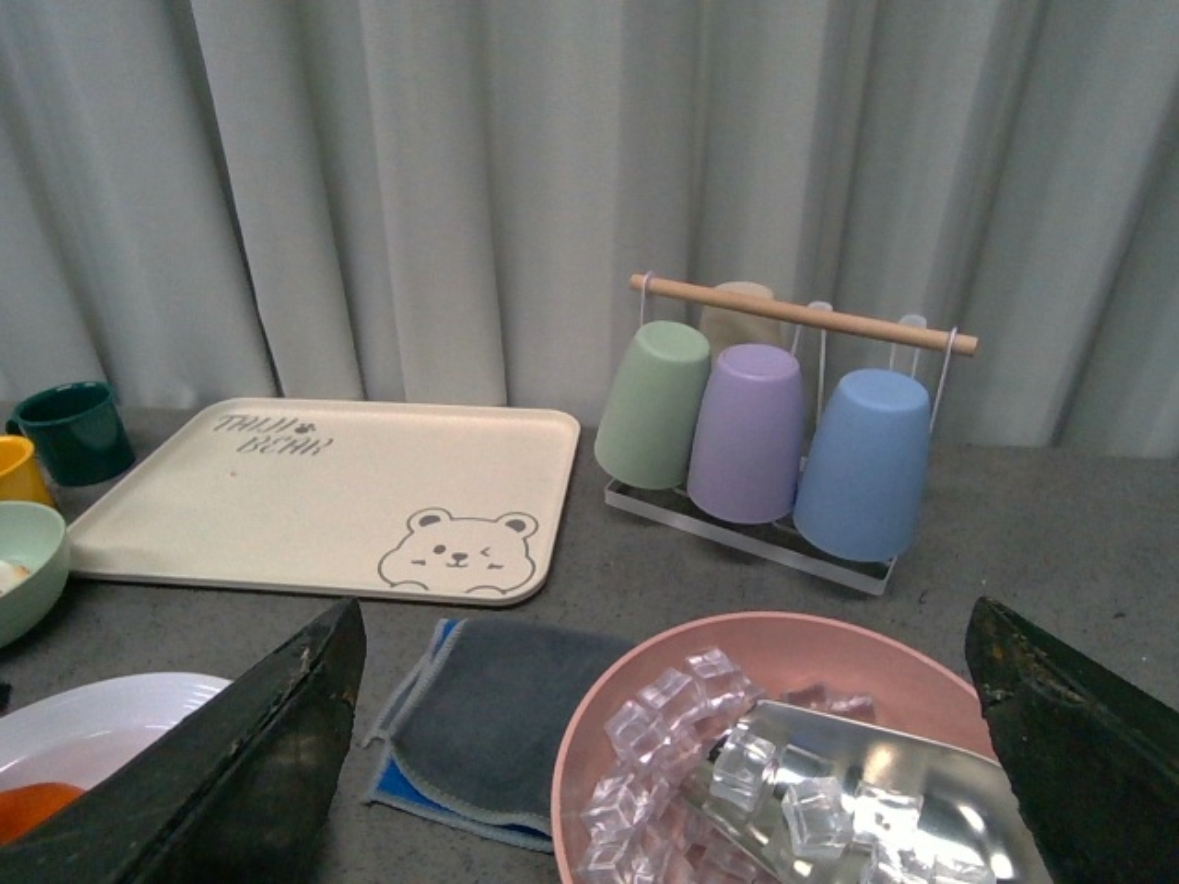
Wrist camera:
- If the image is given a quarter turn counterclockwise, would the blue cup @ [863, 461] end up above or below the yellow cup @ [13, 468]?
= above
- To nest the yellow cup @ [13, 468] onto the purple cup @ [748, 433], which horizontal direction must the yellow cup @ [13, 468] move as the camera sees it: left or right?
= right
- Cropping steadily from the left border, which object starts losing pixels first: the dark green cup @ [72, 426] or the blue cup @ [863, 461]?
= the dark green cup
